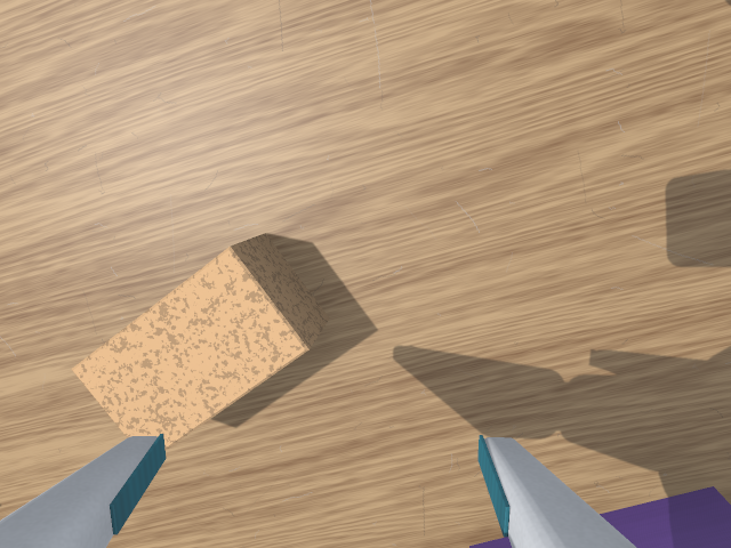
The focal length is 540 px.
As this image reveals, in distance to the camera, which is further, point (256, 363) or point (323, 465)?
point (323, 465)

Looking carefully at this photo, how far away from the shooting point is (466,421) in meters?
0.21

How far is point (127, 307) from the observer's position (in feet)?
0.71

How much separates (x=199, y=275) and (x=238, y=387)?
38mm

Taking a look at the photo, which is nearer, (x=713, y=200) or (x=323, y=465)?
(x=713, y=200)

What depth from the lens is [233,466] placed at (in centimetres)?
22.5

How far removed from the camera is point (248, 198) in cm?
20.4

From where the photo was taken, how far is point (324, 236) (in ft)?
0.67

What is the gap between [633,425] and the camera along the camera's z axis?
0.20 meters

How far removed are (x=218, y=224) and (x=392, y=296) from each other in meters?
0.07

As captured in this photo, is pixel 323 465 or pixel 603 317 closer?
pixel 603 317

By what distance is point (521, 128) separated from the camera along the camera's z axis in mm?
189

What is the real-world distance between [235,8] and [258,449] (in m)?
0.17

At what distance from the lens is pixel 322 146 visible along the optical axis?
19.7 cm

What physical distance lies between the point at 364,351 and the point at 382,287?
0.03 metres

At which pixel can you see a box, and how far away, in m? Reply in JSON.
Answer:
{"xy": [205, 344], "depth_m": 0.173}

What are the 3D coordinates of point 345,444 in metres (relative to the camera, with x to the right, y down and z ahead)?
(-0.008, 0.069, 0.218)

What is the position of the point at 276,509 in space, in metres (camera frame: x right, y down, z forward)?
(-0.037, 0.098, 0.226)
